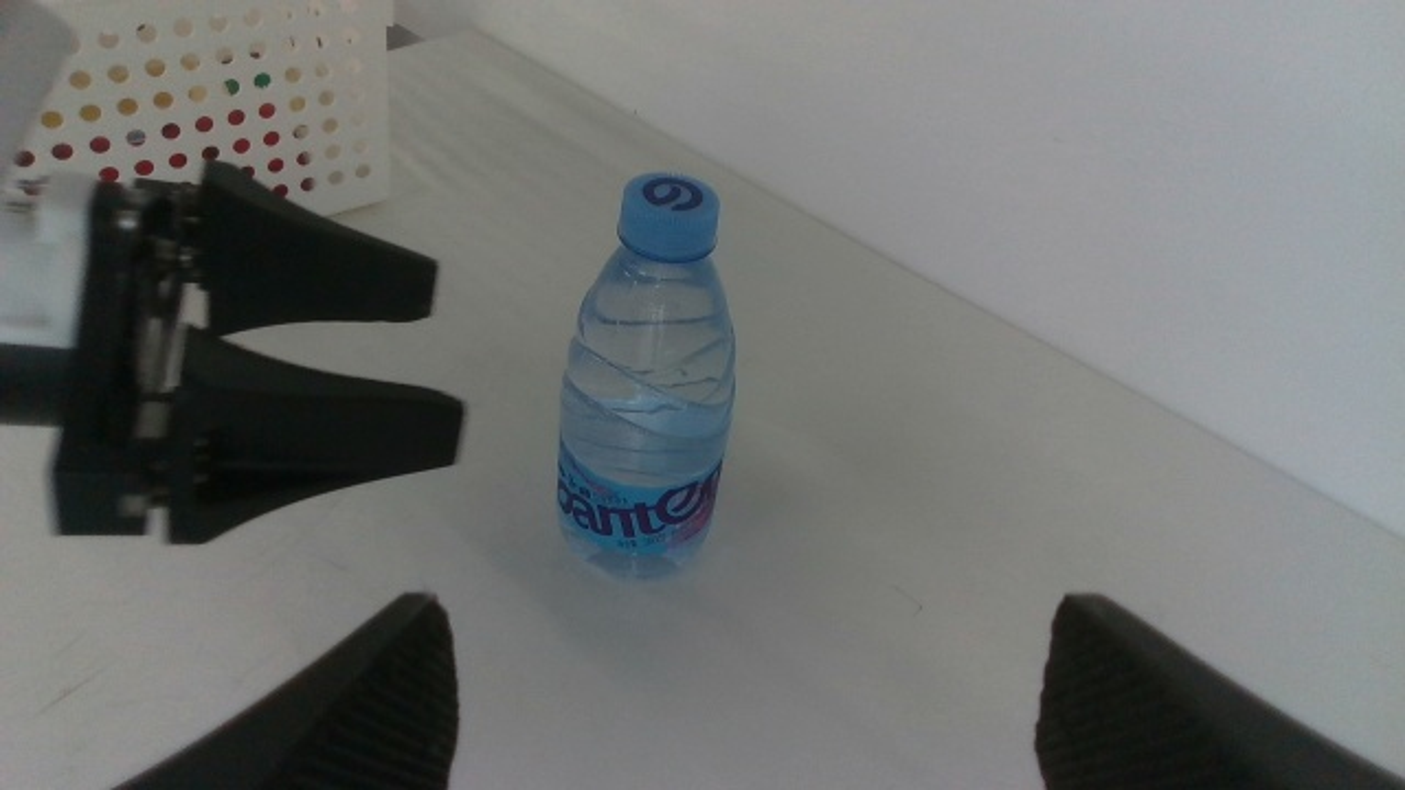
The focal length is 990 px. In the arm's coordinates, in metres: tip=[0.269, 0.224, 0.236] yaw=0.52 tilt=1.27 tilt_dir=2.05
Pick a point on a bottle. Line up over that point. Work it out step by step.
Bottle: at (650, 363)
Spot straight below the gripper: below the picture
Offset right in the picture ~ -0.013 m
Offset up in the picture ~ 0.194 m
Picture right, in the arm's axes = (cos(yaw), sin(yaw)) = (cos(0.52), sin(0.52)) = (0.868, 0.497)
Picture up, in the arm's axes = (-sin(yaw), cos(yaw)) = (-0.497, 0.868)
Move = offset right * picture right + offset up * picture up = -0.013 * (0.868, 0.497) + 0.194 * (-0.497, 0.868) = (-0.108, 0.162) m
Goal = tip + move = (0.269, 0.224) + (-0.108, 0.162) = (0.161, 0.386) m
Distance to move = sqrt((-0.108)**2 + 0.162**2) = 0.195 m
Lined up before moving (within 0.02 m)? 0.195 >= 0.02, so no
